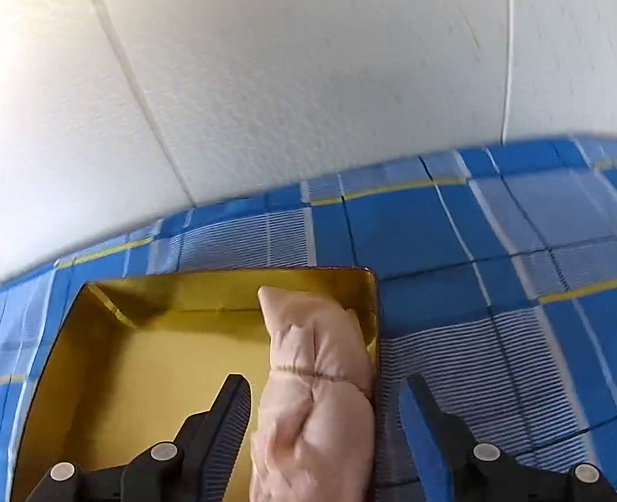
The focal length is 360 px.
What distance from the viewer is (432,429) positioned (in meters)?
0.077

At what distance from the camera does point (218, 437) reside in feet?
0.252

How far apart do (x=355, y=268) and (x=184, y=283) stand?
14.8 centimetres

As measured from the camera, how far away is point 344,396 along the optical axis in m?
0.188

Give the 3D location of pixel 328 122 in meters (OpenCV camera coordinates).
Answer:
(0.021, -0.147, 0.391)

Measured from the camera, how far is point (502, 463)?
0.061 meters

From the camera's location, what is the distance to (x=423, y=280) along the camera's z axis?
0.291 metres

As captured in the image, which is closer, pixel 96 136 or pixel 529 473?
pixel 529 473

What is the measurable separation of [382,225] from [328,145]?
0.423 feet

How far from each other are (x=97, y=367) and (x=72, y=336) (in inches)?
1.58

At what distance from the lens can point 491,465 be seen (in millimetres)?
61

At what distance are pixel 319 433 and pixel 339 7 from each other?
0.379 meters

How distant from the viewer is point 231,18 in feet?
1.029

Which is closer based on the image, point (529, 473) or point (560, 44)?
point (529, 473)

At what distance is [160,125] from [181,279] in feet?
0.670

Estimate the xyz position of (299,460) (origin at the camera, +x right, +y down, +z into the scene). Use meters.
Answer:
(-0.006, 0.107, 0.162)

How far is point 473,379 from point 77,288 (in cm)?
43.3

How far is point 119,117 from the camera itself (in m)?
0.367

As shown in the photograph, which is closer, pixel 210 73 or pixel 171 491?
pixel 171 491

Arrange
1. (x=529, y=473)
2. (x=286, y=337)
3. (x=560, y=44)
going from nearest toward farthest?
(x=529, y=473) < (x=286, y=337) < (x=560, y=44)

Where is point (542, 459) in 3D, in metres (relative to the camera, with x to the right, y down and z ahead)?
(0.160, 0.139, 0.174)

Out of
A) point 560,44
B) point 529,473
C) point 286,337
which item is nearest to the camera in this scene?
point 529,473

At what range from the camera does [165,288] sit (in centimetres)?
30.4
